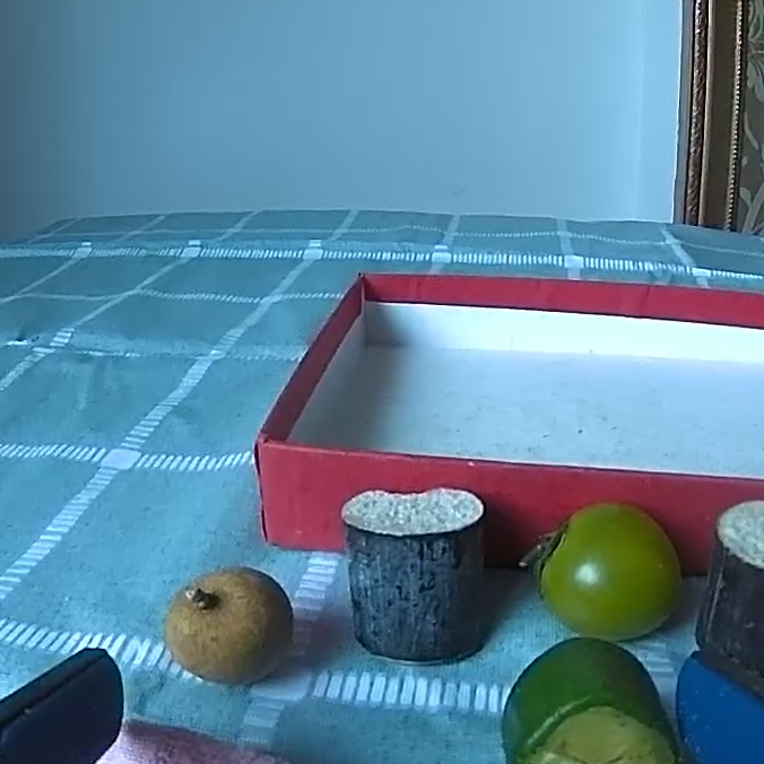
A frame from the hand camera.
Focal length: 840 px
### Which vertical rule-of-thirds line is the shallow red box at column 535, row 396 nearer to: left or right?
right

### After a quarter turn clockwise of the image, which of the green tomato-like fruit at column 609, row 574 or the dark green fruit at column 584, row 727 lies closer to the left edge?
the dark green fruit

